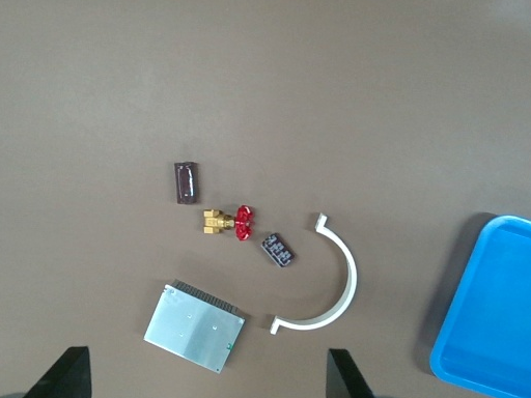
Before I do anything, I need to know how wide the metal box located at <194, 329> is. Roughly 13.1 cm.
